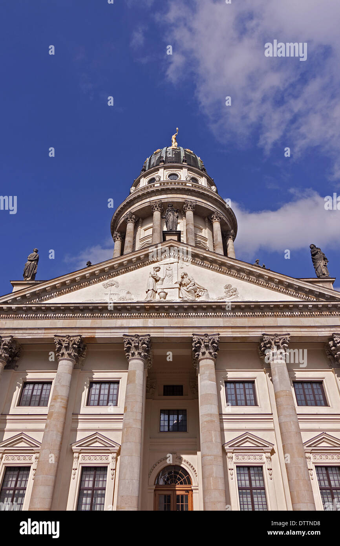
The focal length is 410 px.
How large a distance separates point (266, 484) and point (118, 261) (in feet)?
50.8

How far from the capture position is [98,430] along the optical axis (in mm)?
22875

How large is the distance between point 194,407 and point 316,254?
14219mm

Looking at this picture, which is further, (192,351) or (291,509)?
(192,351)

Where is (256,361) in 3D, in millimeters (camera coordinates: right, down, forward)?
(5239, 5382, 25219)

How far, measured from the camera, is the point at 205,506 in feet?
62.4

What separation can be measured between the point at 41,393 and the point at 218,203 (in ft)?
101

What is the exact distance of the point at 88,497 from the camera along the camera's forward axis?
68.8 ft

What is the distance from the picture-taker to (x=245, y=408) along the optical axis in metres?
23.4

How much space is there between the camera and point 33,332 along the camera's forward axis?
982 inches

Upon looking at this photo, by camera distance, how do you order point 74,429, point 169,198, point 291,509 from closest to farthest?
point 291,509
point 74,429
point 169,198

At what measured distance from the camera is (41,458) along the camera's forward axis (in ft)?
67.2

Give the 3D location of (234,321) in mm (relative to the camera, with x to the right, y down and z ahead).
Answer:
(3898, 2909, 24891)

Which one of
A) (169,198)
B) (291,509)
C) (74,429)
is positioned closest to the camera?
(291,509)

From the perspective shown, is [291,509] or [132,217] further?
[132,217]

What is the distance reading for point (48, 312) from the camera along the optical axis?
25516mm

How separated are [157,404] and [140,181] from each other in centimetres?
3275

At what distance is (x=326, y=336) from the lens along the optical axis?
24.2 metres

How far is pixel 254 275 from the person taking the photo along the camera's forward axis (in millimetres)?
26656

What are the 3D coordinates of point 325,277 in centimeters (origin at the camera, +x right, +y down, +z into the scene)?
(1064, 28, 2834)

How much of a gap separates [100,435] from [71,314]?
23.9 feet

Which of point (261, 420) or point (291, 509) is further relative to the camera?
point (261, 420)
